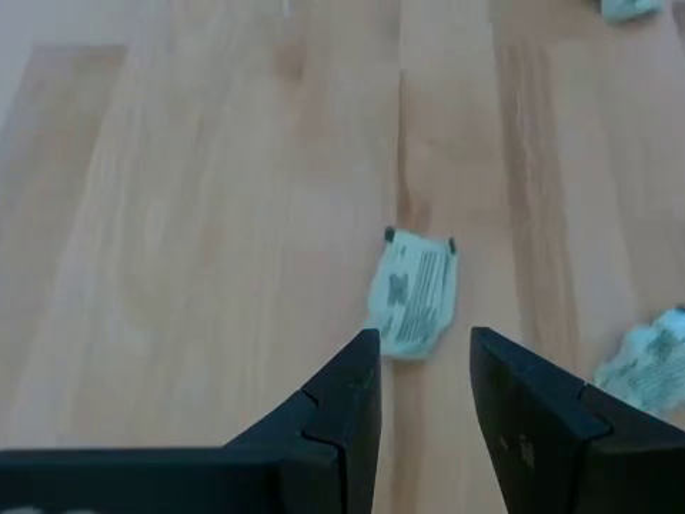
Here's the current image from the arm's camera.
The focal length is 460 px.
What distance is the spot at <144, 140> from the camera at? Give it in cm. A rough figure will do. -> 22 cm from the camera.
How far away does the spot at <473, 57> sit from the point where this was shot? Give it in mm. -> About 227 mm from the camera.
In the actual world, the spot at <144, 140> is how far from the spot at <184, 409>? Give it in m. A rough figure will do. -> I get 0.13 m.
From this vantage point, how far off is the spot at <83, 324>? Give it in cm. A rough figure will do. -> The camera is 19 cm from the spot at <83, 324>.
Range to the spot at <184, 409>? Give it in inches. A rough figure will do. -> About 7 in.
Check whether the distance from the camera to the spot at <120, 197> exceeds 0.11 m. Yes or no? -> Yes.
